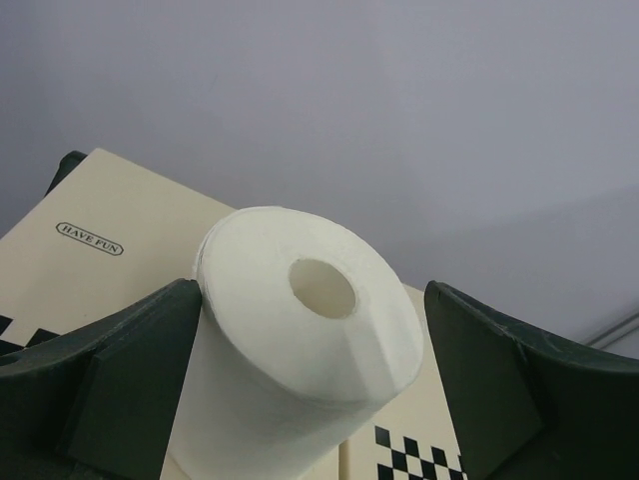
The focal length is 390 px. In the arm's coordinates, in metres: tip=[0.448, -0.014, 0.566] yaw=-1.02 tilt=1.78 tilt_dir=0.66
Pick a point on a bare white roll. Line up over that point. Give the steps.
Bare white roll: at (310, 339)
Going straight down, the gripper lands at: (293, 316)
Offset right in the image ≈ 0.008 m
Offset up in the image ≈ -0.008 m
Image right, in the arm's axes = (cos(yaw), sin(yaw)) = (cos(-1.02), sin(-1.02)) = (0.523, -0.852)
Image up, in the arm's axes = (-sin(yaw), cos(yaw)) = (0.852, 0.523)
Move = offset right * image right + offset up * image up = 0.008 * (0.523, -0.852) + (-0.008) * (0.852, 0.523) = (-0.003, -0.011) m
Goal = tip + move = (0.448, -0.014) + (-0.003, -0.011) = (0.445, -0.025) m
Length of the move = sqrt((-0.003)^2 + (-0.011)^2) = 0.011 m
Lined up before the move (within 0.02 m)? 0.011 < 0.02, so yes
